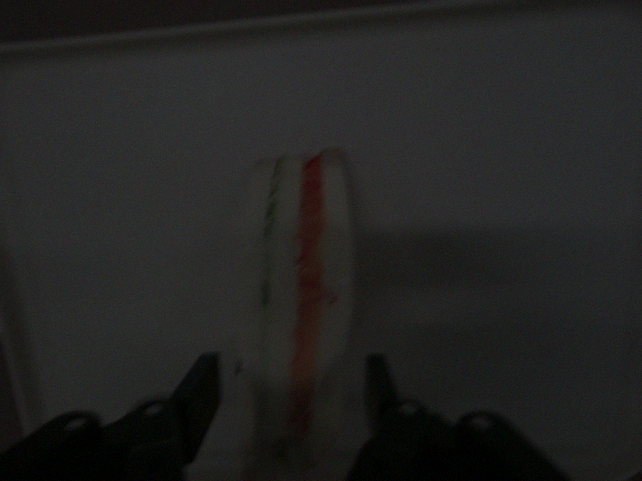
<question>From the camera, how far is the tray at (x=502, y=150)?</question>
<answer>0.205 m</answer>
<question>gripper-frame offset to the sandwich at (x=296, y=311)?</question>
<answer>Right by 0.001 m / up by 0.029 m / back by 0.007 m</answer>
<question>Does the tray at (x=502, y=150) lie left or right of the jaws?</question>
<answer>Right</answer>
